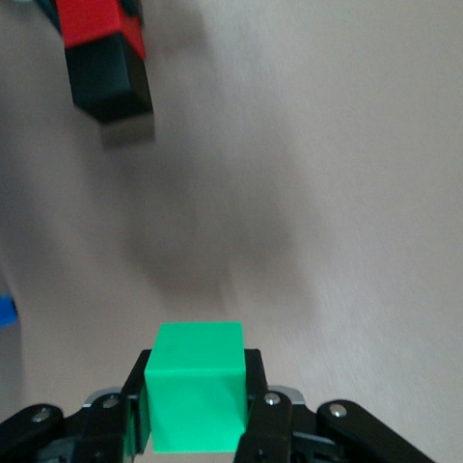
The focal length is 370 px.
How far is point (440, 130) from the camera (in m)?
0.211
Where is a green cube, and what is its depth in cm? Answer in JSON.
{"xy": [196, 370], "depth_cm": 12.4}
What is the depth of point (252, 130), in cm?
22.4
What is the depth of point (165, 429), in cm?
12.8
